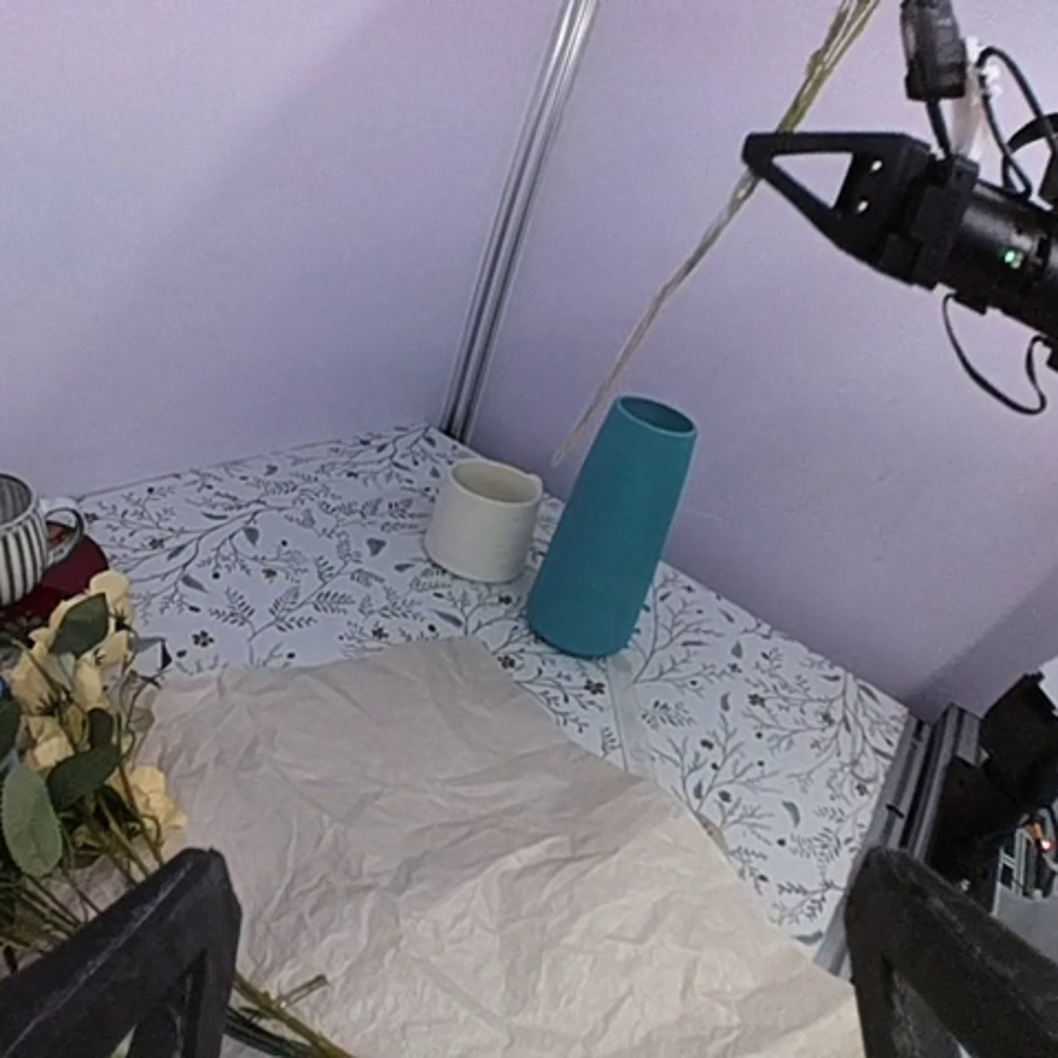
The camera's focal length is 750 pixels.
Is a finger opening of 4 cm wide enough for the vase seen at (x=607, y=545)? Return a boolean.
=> False
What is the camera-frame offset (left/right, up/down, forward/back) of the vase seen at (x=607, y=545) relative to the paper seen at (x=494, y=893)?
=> Right 7.8 cm, up 19.0 cm, forward 20.6 cm
